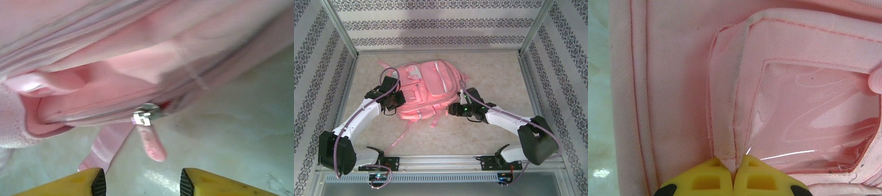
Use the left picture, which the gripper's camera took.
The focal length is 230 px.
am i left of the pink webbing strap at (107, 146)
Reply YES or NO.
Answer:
NO
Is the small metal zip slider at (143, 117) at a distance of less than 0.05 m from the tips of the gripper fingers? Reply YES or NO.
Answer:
YES
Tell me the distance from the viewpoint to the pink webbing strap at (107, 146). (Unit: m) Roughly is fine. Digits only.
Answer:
0.20
